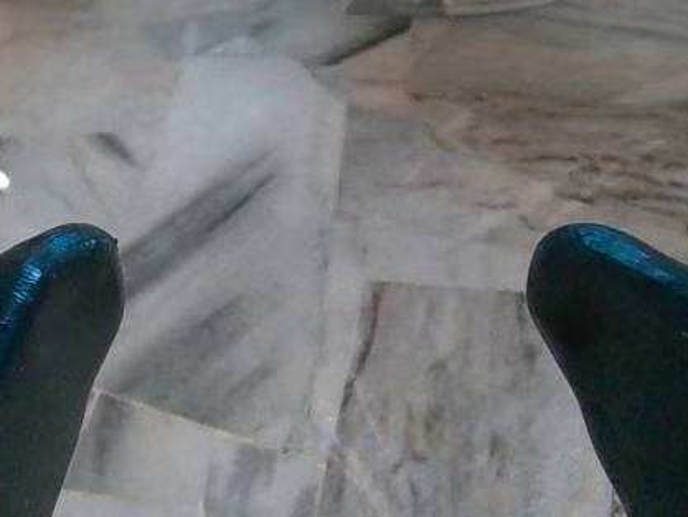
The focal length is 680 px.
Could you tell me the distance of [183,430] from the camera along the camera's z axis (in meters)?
0.835

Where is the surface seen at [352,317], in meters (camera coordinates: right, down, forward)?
(0.011, 0.079, 0.903)

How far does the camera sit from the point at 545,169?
1.013 meters

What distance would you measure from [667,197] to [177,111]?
2.529 feet

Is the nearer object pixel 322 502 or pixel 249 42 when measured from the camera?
pixel 322 502

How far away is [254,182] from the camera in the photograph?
1.024 metres

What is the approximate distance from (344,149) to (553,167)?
31.4 centimetres

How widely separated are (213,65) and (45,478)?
3.869 ft

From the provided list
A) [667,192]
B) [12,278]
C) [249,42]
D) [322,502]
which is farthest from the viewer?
[249,42]

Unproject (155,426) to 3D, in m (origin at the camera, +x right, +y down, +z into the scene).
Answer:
(-0.236, 0.212, 0.837)

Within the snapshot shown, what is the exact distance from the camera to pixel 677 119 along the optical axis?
1059 mm

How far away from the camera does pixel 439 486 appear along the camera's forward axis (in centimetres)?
79.8

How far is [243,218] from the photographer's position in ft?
3.247

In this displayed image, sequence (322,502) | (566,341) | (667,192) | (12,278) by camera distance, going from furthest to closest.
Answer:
(667,192)
(322,502)
(566,341)
(12,278)

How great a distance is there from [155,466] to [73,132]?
599 mm

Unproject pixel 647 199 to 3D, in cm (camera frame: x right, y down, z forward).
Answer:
(42.8, -8.5, 97.9)

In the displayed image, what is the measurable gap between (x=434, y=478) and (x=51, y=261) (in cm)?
78.2

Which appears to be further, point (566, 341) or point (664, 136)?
point (664, 136)

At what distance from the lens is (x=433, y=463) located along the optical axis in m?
0.811

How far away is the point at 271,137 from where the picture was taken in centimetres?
107.0

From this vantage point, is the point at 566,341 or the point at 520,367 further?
the point at 520,367

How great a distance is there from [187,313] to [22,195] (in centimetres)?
36.8

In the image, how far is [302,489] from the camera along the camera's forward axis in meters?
0.801
